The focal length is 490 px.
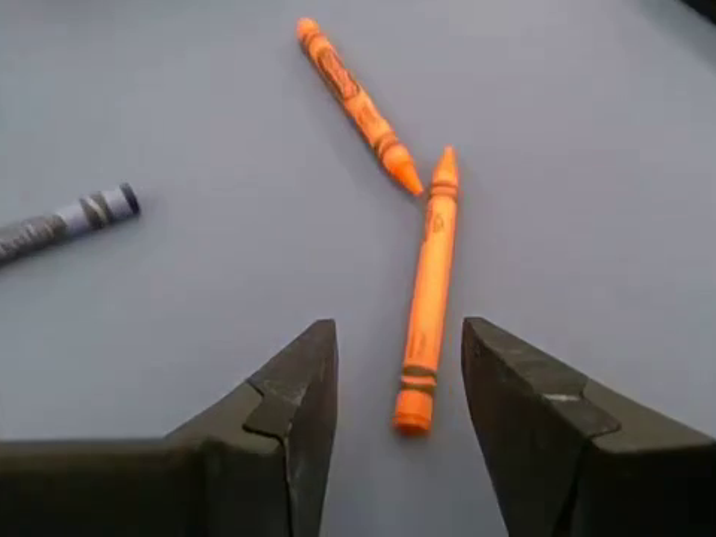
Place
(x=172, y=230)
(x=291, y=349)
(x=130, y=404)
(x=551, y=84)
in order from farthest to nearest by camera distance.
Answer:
1. (x=551, y=84)
2. (x=172, y=230)
3. (x=130, y=404)
4. (x=291, y=349)

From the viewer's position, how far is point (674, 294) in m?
0.141

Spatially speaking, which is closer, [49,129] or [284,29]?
[49,129]

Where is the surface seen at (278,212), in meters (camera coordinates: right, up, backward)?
(-0.024, 0.017, -0.146)

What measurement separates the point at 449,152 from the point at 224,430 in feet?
0.399

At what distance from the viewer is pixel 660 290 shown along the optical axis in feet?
0.465

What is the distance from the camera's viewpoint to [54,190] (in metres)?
0.143

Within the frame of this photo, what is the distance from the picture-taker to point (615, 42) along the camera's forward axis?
0.685 ft

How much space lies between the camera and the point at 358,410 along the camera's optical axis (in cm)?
11.6

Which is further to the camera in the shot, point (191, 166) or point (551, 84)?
point (551, 84)

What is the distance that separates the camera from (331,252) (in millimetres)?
139

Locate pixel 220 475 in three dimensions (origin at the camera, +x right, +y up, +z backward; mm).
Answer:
(-11, -17, -40)

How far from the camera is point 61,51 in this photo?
177 millimetres

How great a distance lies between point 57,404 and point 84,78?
0.391 feet

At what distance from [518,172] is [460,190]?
0.023 metres

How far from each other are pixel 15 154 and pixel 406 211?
123mm

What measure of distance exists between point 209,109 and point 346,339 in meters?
0.097

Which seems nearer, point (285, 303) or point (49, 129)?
point (285, 303)

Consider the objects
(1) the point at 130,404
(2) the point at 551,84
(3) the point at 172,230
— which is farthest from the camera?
(2) the point at 551,84

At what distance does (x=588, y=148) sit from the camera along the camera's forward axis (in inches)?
6.76

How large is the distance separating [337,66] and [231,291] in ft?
0.310

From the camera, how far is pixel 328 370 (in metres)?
0.090

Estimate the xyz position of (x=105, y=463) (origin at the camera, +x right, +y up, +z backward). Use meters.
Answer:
(-0.018, -0.014, -0.035)
